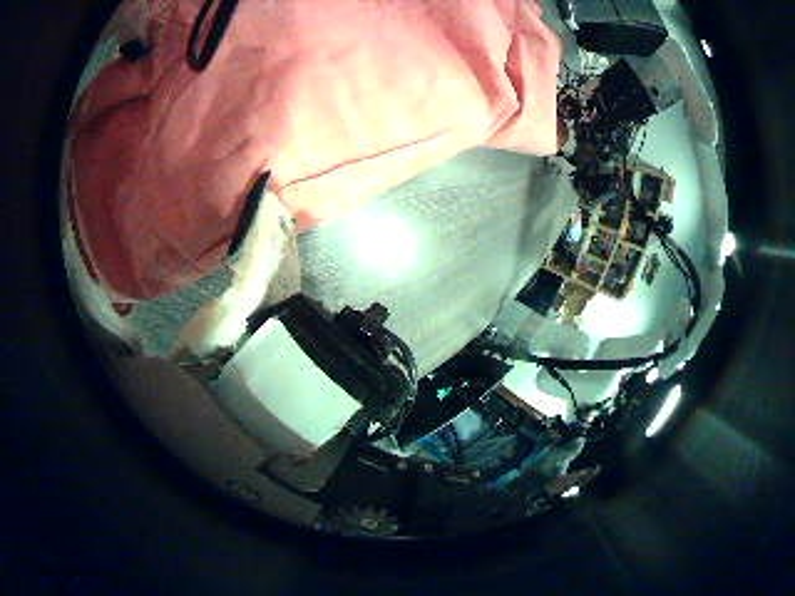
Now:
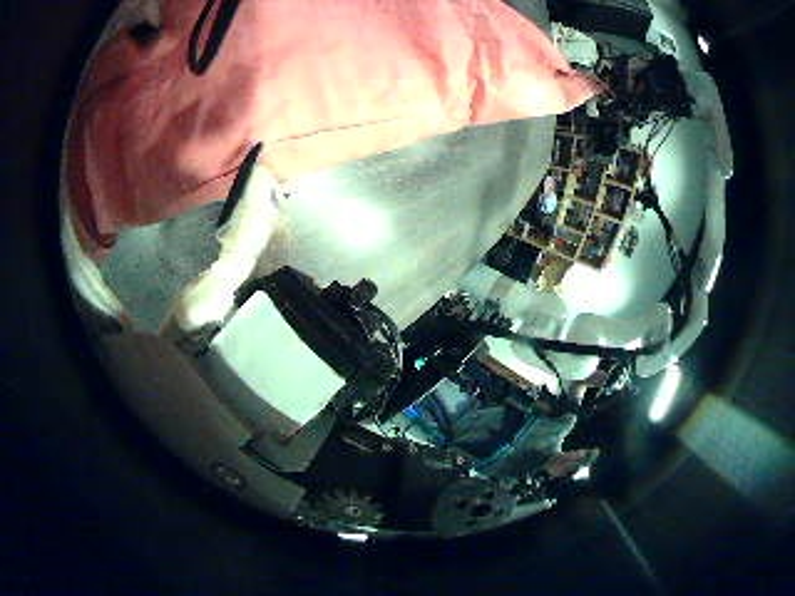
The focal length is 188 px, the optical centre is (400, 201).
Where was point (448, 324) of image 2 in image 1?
[475, 360]
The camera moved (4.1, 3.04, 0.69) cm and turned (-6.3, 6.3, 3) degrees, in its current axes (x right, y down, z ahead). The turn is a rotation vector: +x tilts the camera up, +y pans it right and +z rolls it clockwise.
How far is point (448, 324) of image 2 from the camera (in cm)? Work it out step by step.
Match in image 1: (475, 360)
Lens distortion: too large to triangulate
Depth by eye ≈ 48.4 cm
